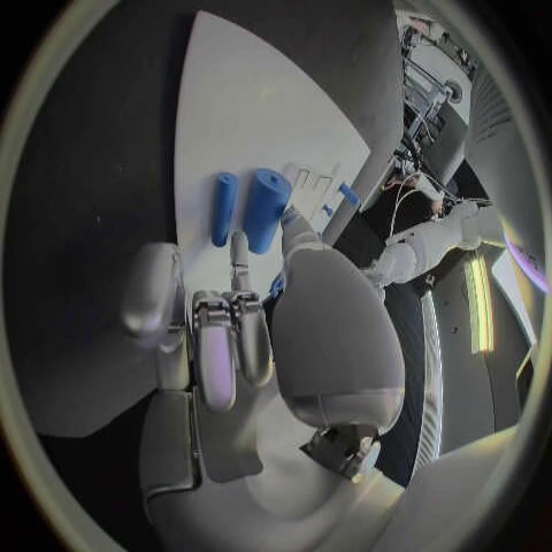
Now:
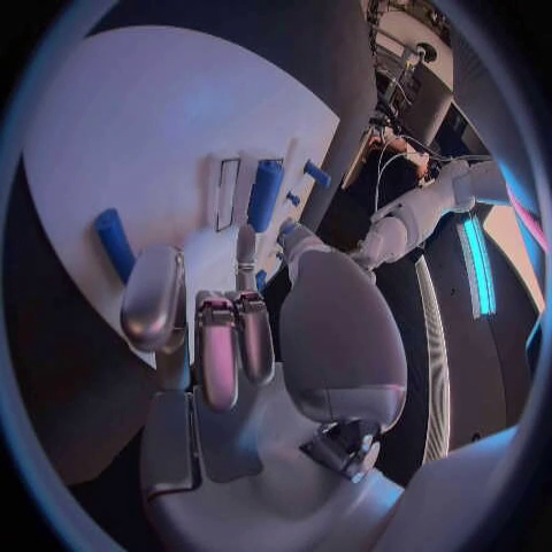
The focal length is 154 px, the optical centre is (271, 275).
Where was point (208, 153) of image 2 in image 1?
[289, 160]
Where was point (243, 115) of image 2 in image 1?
[314, 140]
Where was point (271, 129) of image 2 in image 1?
[326, 153]
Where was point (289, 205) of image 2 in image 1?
[324, 215]
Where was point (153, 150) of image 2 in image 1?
[263, 143]
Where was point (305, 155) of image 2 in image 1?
[343, 177]
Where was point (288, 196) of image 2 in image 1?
[324, 207]
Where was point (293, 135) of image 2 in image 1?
[338, 160]
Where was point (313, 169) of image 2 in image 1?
[347, 190]
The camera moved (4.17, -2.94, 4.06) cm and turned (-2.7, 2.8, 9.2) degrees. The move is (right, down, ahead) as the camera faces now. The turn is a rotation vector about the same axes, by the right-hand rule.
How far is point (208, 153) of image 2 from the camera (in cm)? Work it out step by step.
Same point in image 1: (289, 160)
Lens distortion: too large to triangulate
Depth ≈ 9.3 cm
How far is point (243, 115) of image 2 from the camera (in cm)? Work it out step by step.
Same point in image 1: (314, 140)
Lens distortion: too large to triangulate
Depth ≈ 9.5 cm
